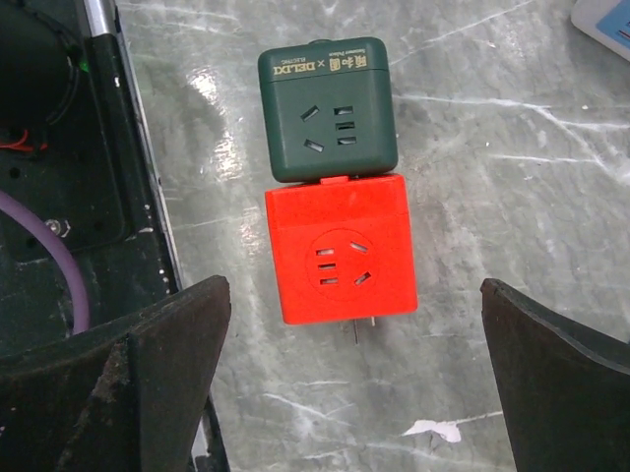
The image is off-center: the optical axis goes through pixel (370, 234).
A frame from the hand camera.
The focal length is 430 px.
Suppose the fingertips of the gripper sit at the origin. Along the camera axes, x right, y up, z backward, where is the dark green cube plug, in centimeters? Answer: (-1.3, 8.3, -3.1)
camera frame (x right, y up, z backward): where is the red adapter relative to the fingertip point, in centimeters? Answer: (-0.7, 2.0, -2.9)
